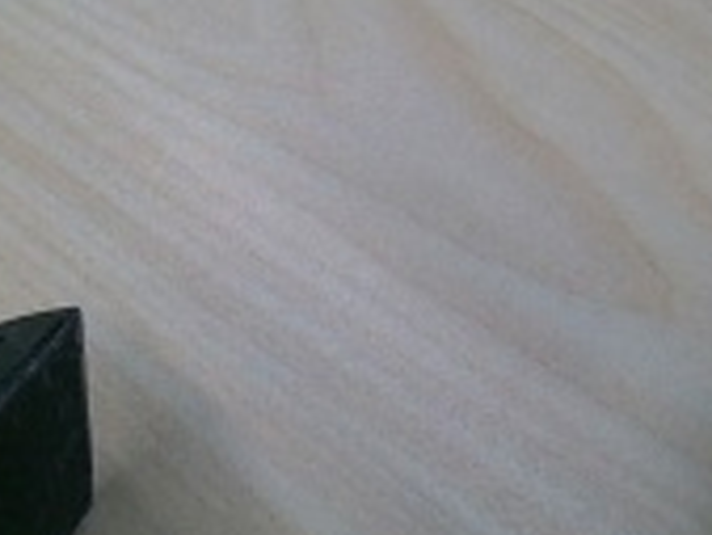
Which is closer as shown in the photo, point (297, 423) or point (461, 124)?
point (297, 423)

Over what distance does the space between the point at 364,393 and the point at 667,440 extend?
0.117ft

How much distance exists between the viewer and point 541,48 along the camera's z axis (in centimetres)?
13.7

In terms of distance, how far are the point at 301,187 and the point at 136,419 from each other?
38 mm

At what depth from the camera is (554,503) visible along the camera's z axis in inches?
4.00

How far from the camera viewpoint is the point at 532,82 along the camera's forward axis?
0.133m

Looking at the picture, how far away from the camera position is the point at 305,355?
11.1 cm

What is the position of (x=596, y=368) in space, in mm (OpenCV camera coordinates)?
(29, 12, 110)

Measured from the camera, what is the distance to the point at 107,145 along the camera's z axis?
127 millimetres

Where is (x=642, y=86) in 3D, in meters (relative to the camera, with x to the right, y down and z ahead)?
(0.041, -0.026, 0.133)

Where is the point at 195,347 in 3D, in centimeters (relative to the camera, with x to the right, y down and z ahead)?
(-1.9, 1.0, 11.1)

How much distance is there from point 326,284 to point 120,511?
3.7 centimetres

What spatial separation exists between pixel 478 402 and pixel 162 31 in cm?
7.3

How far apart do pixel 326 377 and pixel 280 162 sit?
1.28 inches

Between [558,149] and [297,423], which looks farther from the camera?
[558,149]

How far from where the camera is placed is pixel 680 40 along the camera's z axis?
0.138 metres

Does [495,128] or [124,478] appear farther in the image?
[495,128]

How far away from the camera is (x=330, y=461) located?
10.4 cm

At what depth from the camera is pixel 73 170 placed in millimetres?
124

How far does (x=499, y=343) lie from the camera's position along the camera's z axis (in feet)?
0.366

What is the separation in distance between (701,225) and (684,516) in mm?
40
